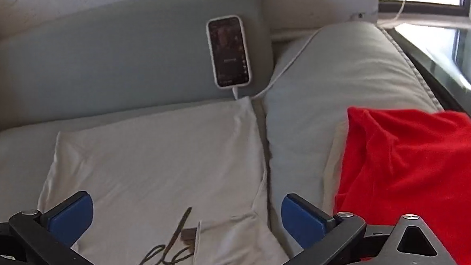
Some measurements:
**Question:** What's the camera's distance to the red garment?
a) 26.9 cm
b) 16.5 cm
**Answer:** a

**Question:** Figure out the length of the phone.
a) 5.5 cm
b) 9.5 cm
c) 3.2 cm
d) 16.4 cm
**Answer:** d

**Question:** Width across the phone, please.
a) 5.8 cm
b) 8.2 cm
c) 11.8 cm
d) 4.0 cm
**Answer:** b

**Question:** Say the depth of the phone.
a) 40.8 cm
b) 105.8 cm
c) 25.3 cm
d) 65.7 cm
**Answer:** d

**Question:** Please estimate how far the grey backrest at (x=142, y=52) lies from the phone at (x=225, y=31).
a) 10.6 cm
b) 20.9 cm
c) 41.2 cm
**Answer:** b

